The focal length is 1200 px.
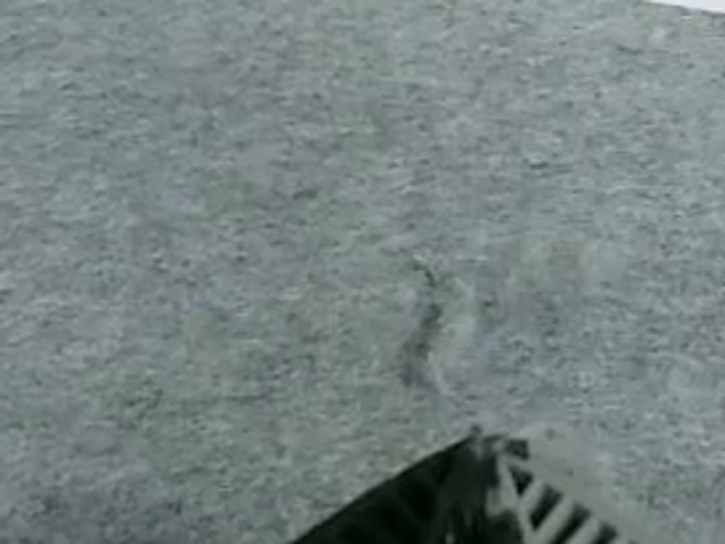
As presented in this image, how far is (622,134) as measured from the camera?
1.237ft

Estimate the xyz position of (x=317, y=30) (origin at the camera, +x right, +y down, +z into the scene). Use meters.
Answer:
(-0.016, -0.086, 0.432)

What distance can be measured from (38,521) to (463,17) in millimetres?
251

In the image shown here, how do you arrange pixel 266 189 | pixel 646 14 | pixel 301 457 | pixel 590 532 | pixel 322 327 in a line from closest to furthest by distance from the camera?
pixel 590 532 < pixel 301 457 < pixel 322 327 < pixel 266 189 < pixel 646 14

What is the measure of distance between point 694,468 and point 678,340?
4.4 cm

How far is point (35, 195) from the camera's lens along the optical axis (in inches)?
13.99

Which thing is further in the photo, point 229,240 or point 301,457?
point 229,240

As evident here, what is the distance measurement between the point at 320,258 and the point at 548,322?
0.215 feet

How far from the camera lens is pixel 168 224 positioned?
34.4cm

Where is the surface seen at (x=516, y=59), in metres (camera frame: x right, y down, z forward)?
(0.053, -0.074, 0.414)

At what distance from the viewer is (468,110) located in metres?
0.388

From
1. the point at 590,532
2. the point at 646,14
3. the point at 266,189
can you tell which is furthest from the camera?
the point at 646,14

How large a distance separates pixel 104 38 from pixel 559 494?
1.122 ft

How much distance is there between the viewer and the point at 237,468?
0.271 meters

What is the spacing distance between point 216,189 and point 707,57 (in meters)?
0.182

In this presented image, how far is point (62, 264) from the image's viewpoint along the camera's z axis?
1.082 feet

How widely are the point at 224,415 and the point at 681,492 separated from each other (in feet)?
0.348

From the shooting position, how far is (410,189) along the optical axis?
354 millimetres

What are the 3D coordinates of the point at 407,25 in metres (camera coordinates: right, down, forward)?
(0.016, -0.089, 0.435)

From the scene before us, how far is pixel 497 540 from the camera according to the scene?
12.0 centimetres

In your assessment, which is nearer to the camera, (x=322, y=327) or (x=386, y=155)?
(x=322, y=327)

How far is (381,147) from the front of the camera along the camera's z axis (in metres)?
0.372
